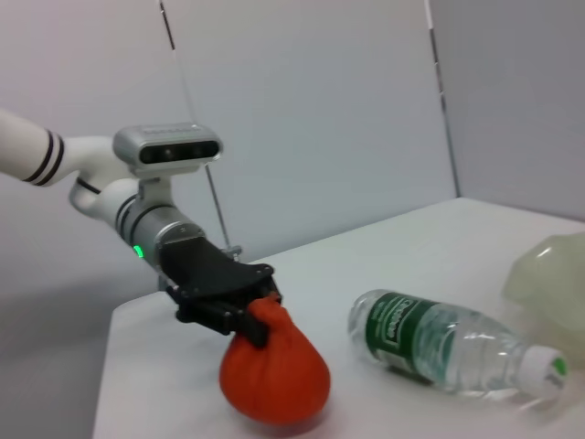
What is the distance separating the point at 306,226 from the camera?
932mm

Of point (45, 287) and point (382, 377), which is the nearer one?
point (382, 377)

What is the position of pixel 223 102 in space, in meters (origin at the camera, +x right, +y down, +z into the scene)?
(-0.117, -0.183, 0.860)

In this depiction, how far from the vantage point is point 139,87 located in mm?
822

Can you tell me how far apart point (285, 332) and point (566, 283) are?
0.862ft

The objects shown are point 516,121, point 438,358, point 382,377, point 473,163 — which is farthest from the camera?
point 473,163

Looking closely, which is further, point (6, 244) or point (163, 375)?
point (6, 244)

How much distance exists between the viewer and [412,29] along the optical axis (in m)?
0.896

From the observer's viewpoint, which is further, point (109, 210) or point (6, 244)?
point (6, 244)

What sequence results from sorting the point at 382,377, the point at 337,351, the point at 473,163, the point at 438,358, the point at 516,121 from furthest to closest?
the point at 473,163 > the point at 516,121 > the point at 337,351 > the point at 382,377 > the point at 438,358

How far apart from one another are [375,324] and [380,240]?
15.21 inches

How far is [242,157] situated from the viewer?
0.885 meters

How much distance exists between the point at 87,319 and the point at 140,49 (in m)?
0.408

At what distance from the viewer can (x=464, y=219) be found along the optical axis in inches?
32.94

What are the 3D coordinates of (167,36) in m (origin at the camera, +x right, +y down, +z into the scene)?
(-0.193, -0.272, 0.820)

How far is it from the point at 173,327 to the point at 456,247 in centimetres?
37.8

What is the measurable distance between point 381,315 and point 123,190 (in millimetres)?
284

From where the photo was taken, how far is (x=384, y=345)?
448mm

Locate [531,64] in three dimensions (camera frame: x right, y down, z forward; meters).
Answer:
(0.298, -0.200, 0.715)

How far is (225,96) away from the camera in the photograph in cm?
85.9

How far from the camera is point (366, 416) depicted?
0.419 metres

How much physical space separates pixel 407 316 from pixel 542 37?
1.456 ft

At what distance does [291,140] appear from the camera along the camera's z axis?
35.24 inches
